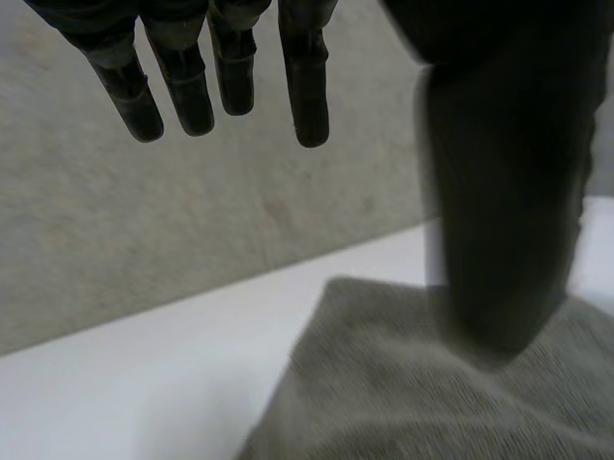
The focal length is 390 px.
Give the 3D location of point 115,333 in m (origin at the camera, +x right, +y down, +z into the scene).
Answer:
(-0.279, 0.151, 0.565)

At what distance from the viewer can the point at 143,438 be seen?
1.161 feet

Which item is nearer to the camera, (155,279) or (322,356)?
(322,356)

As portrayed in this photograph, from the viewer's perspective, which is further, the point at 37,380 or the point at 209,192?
the point at 209,192

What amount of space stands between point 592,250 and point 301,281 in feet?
1.431

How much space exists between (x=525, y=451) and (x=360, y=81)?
2.047ft

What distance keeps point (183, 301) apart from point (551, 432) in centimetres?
54.4

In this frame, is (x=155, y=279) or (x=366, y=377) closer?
(x=366, y=377)

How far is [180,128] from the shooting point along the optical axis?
0.594m

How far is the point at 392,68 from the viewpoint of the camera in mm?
710

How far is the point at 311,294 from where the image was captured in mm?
583

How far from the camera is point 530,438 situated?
200mm

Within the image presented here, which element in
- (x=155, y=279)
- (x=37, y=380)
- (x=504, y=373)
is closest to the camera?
(x=504, y=373)

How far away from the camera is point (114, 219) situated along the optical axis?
22.98 inches

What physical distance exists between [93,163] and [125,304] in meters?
0.221

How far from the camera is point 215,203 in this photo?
2.088 feet

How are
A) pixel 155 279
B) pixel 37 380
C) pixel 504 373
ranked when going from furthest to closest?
pixel 155 279
pixel 37 380
pixel 504 373

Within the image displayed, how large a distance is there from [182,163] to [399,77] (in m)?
0.420

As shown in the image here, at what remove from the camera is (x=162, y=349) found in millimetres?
502

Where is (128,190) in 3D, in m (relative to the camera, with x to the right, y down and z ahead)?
(-0.267, -0.059, 0.584)

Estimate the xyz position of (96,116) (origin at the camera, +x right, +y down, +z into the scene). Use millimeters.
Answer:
(-296, -160, 550)

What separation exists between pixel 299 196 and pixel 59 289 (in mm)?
399

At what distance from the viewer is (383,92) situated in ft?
2.336
